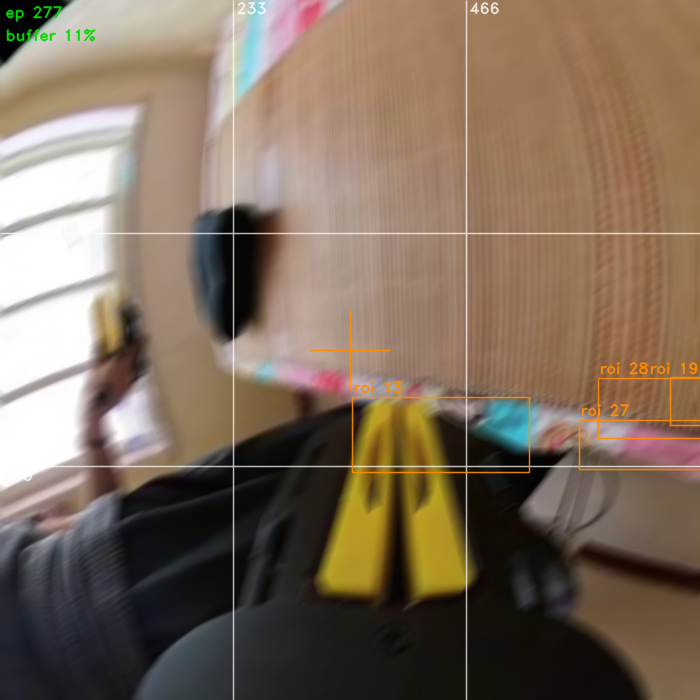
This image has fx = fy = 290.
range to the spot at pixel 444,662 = 2.9 centimeters
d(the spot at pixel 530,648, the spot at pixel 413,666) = 2.2 centimeters
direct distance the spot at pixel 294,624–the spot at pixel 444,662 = 2.9 centimeters
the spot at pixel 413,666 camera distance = 2.9 centimeters
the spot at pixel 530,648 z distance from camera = 2.6 centimeters
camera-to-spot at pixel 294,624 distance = 3.9 centimeters
